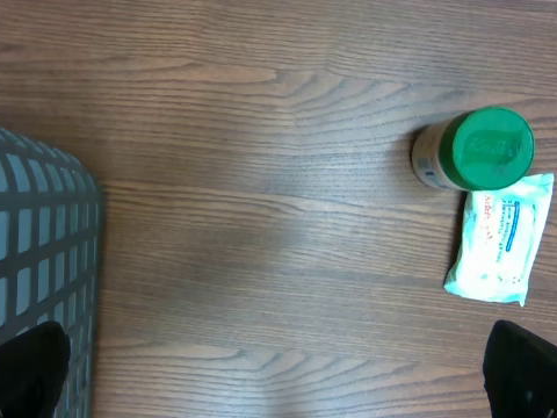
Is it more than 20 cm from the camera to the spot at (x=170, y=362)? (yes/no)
yes
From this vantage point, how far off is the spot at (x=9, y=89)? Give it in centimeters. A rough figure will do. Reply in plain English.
Looking through the camera, the spot at (x=9, y=89) is about 36 cm away.
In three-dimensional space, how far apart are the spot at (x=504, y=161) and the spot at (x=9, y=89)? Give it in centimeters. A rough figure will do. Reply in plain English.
A string stretched from the spot at (x=504, y=161) to the spot at (x=9, y=89) would measure 46 cm.
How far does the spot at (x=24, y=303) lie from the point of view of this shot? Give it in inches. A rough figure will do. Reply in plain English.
In camera coordinates, the spot at (x=24, y=303) has a depth of 8 in.
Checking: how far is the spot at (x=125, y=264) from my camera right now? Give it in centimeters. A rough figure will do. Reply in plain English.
From the viewpoint of this photo, the spot at (x=125, y=264) is 38 cm away.
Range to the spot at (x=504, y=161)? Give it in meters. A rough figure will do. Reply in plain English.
In this image, the depth of the spot at (x=504, y=161) is roughly 0.30 m.
